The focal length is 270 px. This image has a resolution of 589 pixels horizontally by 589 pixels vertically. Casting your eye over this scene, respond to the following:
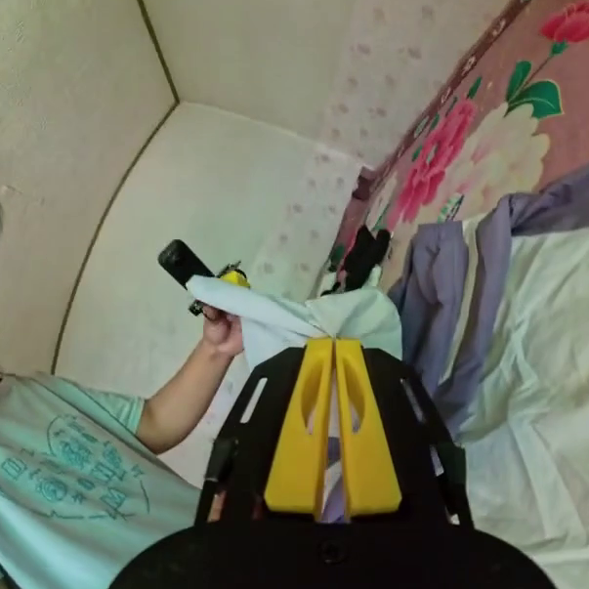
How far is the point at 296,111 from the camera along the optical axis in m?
2.02

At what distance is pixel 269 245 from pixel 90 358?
207.1cm

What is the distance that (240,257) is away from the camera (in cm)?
226.0

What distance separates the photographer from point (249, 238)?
7.455 feet

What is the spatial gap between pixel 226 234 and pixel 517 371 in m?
2.32

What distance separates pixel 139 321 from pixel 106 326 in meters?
0.39

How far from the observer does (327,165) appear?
2.28m

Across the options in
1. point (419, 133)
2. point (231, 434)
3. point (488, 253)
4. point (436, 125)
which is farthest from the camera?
point (419, 133)

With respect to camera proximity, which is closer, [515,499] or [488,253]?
[515,499]

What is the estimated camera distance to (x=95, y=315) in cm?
231.2

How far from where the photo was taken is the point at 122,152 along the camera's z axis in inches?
87.76

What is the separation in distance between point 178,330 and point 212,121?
1.96m

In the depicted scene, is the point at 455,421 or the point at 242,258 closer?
the point at 455,421

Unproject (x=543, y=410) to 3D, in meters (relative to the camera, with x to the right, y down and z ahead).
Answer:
(0.179, 0.077, 0.131)

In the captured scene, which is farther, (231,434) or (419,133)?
(419,133)

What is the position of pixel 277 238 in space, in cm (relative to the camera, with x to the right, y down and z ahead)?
(-14.0, -45.9, 225.4)

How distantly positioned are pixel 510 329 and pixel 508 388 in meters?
0.06

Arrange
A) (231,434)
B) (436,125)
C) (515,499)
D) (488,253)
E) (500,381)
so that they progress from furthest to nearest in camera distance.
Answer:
(436,125) → (488,253) → (500,381) → (515,499) → (231,434)

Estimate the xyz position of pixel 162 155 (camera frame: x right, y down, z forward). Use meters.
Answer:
(-1.273, -1.352, 2.357)

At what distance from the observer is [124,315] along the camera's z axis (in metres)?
2.30

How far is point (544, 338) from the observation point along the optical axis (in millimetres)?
164

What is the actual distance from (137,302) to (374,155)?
239.2 centimetres

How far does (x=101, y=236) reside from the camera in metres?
2.35
